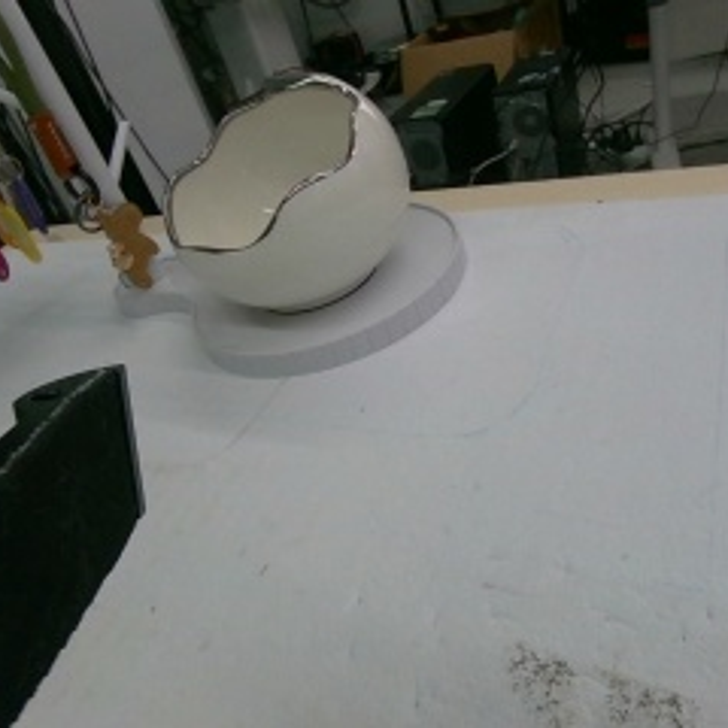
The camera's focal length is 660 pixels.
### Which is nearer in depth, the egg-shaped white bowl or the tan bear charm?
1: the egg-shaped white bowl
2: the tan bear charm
1

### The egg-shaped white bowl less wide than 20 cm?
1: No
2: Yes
2

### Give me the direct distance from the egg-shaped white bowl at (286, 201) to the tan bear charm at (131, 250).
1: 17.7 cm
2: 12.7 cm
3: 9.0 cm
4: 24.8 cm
1

